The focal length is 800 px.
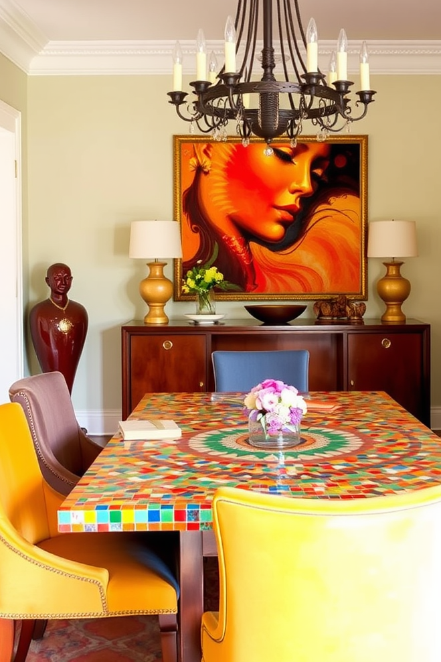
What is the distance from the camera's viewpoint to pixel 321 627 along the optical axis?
4.49 ft

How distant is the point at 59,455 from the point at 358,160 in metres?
3.66

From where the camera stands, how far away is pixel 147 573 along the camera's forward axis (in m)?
2.21

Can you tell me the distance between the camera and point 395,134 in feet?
18.9

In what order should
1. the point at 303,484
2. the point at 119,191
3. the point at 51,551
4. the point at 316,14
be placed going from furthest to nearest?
1. the point at 119,191
2. the point at 316,14
3. the point at 51,551
4. the point at 303,484

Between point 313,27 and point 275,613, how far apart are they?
1.80 meters

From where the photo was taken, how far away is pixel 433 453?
2.37m

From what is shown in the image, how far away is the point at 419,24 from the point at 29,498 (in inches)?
162

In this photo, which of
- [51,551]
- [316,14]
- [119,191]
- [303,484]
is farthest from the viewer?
[119,191]

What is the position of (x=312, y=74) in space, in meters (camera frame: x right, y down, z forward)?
(0.28, -0.77, 2.39)

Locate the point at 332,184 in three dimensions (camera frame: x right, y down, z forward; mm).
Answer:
(811, -1061, 5773)

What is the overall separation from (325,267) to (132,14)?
2152 mm

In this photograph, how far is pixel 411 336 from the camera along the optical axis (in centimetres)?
532

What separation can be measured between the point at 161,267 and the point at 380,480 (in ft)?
12.3

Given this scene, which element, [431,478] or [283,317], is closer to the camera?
[431,478]

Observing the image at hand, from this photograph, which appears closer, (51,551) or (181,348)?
(51,551)

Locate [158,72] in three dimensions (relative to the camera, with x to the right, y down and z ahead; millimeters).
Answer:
(-438, -1849, 5749)

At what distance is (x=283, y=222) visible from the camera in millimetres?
5794

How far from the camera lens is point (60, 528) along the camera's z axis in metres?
1.90

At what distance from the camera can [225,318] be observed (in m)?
5.87

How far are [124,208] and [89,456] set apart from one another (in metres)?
3.05

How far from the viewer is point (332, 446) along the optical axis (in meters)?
2.48
